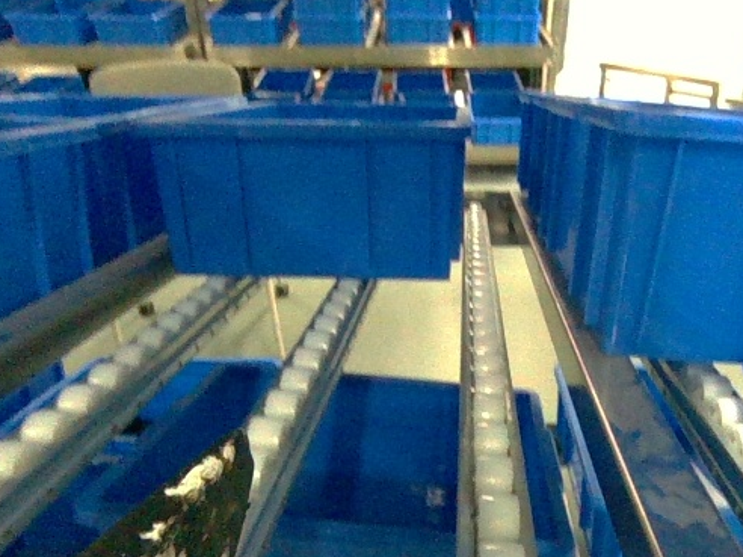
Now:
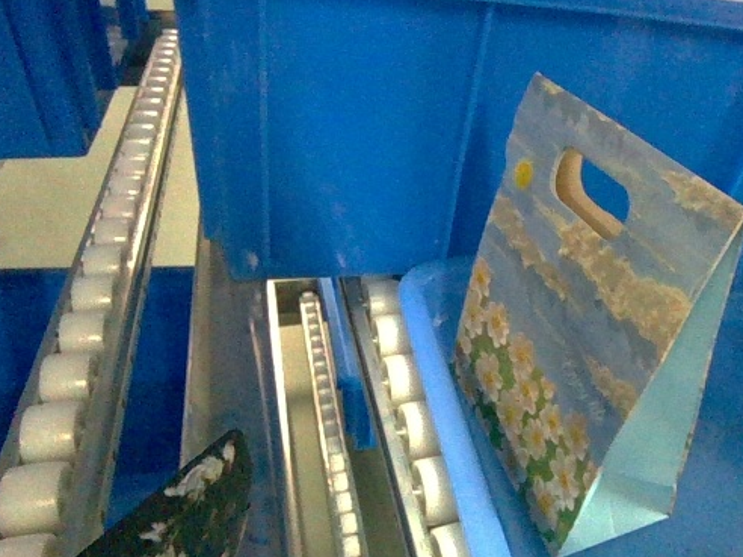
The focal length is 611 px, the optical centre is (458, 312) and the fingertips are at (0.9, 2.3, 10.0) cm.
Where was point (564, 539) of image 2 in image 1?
out of view
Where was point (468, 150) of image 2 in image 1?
out of view
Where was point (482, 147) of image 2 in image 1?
out of view
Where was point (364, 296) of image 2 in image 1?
[698, 385]
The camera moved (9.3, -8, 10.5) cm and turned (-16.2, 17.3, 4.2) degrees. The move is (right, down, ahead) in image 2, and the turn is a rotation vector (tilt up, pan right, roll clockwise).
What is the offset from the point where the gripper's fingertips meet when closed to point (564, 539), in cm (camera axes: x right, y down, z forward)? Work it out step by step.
In image 1: out of view, so can't triangulate
Depth by eye ~ 23.8 cm
Right of the camera = (x - centre x) * depth / focal length = (564 - 458) * 23.8 / 611 = 4.1 cm
Down from the camera = (y - centre y) * depth / focal length = (539 - 312) * 23.8 / 611 = 8.8 cm
Offset = (right, down, depth) - fingertips = (4.1, 8.8, 23.8) - (0.9, 2.3, 10.0) = (3.2, 6.5, 13.8) cm
Would the fingertips close on that exact spot? no
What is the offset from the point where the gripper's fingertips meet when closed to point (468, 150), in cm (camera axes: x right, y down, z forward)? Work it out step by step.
In image 1: out of view, so can't triangulate
Depth by eye ~ 32.2 cm
Right of the camera = (x - centre x) * depth / focal length = (468 - 458) * 32.2 / 611 = 0.5 cm
Down from the camera = (y - centre y) * depth / focal length = (150 - 312) * 32.2 / 611 = -8.5 cm
Offset = (right, down, depth) - fingertips = (0.5, -8.5, 32.2) - (0.9, 2.3, 10.0) = (-0.4, -10.8, 22.2) cm
Would the fingertips close on that exact spot? no
